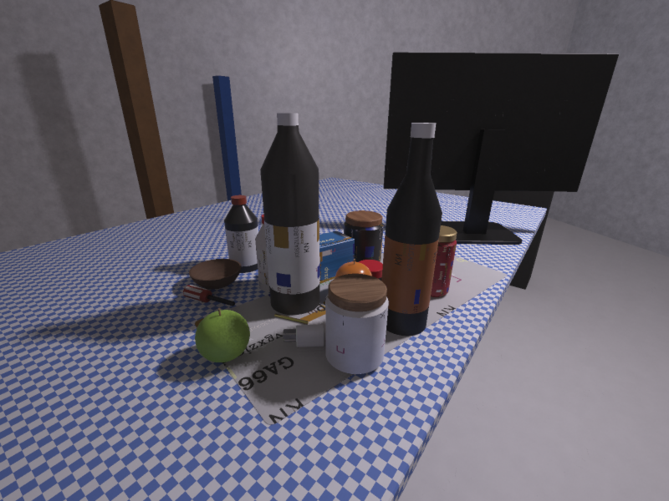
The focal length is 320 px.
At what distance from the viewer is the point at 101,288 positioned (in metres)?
0.618

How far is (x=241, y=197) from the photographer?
65.0 cm

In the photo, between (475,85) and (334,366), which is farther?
(475,85)

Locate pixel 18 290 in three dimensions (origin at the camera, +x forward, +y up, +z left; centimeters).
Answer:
(60.7, -7.6, 59.1)

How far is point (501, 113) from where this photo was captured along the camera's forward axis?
2.623 ft

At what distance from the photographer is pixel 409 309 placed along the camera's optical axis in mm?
474

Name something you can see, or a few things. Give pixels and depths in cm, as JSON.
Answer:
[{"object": "monitor", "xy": [497, 125], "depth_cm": 81.0}, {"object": "bottle", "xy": [242, 234], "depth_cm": 65.1}, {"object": "screwdriver", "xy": [203, 295], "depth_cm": 56.1}, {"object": "jar", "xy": [355, 323], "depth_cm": 38.2}]

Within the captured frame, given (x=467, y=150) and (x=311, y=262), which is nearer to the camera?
(x=311, y=262)

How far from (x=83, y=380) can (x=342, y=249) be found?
0.448 m

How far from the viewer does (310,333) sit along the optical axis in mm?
453

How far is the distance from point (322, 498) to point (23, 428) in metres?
0.326

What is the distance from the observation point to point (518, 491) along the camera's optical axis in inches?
40.15

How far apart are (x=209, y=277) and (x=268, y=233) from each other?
226 mm

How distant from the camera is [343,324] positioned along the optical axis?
387 mm

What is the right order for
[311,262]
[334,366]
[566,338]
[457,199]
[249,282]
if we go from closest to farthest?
[334,366] < [311,262] < [249,282] < [457,199] < [566,338]

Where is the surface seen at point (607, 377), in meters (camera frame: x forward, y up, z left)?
(1.467, -0.578, -1.237)

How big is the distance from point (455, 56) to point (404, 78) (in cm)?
12.3

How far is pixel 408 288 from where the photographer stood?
1.514 ft
